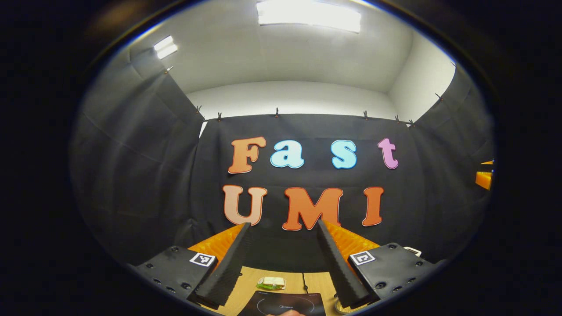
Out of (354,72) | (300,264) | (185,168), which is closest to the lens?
(300,264)

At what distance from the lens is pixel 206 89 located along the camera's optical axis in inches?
89.02

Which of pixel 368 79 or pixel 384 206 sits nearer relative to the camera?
pixel 384 206

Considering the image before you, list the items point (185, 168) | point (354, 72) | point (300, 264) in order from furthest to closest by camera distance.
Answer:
1. point (354, 72)
2. point (185, 168)
3. point (300, 264)

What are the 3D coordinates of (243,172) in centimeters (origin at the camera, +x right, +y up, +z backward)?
(-22.9, -9.6, -86.8)

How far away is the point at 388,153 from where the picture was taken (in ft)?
2.428

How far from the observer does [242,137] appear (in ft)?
3.254

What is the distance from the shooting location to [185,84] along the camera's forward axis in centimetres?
199.2

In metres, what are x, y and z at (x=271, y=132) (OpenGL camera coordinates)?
(-0.056, 0.218, -0.973)

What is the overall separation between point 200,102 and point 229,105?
2.336 feet

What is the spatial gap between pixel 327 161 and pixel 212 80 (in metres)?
2.660

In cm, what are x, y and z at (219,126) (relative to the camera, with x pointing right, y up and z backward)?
(-50.1, 31.1, -106.6)

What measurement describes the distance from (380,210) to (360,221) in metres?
0.150

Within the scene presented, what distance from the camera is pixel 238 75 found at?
6.729 feet

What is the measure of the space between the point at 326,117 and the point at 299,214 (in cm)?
78.1

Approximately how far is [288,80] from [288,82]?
14.5cm

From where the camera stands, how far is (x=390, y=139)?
774 mm

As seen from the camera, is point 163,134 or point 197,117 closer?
point 163,134

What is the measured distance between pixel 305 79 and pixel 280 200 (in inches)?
95.74

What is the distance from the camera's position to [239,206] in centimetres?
78.8

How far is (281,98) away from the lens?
2025 millimetres

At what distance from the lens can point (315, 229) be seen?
68.8 centimetres

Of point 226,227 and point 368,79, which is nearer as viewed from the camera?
point 226,227
